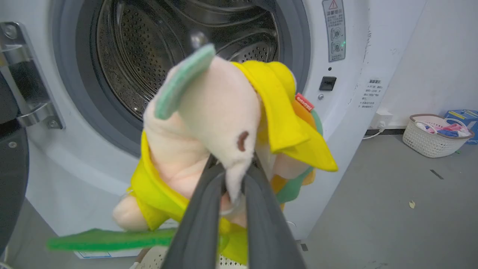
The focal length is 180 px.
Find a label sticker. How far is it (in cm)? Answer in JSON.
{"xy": [332, 36], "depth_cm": 24.7}
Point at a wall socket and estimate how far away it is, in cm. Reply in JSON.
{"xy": [384, 116], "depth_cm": 98.0}
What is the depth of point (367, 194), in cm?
71.1
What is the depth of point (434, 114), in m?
1.065
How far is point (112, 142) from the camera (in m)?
0.291
